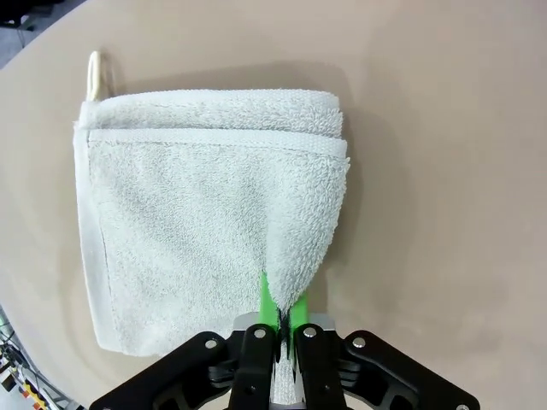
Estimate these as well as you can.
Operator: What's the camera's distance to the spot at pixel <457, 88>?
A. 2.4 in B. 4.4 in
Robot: B
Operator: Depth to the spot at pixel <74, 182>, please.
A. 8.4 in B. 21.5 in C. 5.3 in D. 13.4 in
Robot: A
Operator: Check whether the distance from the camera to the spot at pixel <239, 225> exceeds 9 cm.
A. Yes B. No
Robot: A
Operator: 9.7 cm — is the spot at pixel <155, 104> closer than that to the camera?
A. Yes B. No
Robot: B
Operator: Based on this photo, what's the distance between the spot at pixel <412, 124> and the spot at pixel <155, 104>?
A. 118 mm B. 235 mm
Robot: A
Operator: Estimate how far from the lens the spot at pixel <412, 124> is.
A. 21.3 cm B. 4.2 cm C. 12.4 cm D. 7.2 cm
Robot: C
